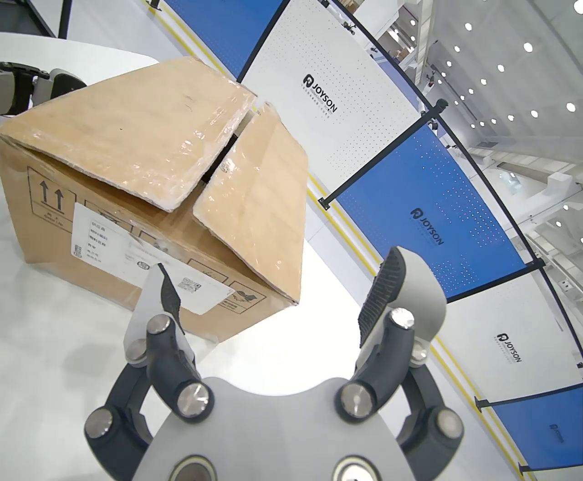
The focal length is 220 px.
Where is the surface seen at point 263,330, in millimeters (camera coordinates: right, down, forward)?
(-34, 142, 359)

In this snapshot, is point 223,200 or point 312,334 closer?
point 223,200

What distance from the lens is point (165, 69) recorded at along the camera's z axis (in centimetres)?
25.8

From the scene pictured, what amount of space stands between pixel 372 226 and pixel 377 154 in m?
0.677

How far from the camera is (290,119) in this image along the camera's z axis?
208.8cm

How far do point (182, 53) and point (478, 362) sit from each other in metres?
4.207

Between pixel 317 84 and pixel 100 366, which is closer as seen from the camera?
pixel 100 366

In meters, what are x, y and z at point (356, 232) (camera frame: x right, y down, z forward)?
(0.727, -0.083, 2.246)

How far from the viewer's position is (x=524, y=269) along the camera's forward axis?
1.742 metres

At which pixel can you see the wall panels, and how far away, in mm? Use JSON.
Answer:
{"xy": [319, 59], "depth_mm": 1764}

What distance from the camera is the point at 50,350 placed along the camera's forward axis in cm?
20.2

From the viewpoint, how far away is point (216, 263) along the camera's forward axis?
18.9 cm

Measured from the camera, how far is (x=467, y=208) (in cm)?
177.7

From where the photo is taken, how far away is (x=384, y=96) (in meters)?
1.721

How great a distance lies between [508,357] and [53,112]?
3275 millimetres

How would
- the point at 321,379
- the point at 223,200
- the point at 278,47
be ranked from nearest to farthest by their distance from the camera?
the point at 223,200 < the point at 321,379 < the point at 278,47

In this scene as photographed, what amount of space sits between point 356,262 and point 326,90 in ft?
5.125

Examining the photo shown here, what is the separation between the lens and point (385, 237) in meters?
2.154
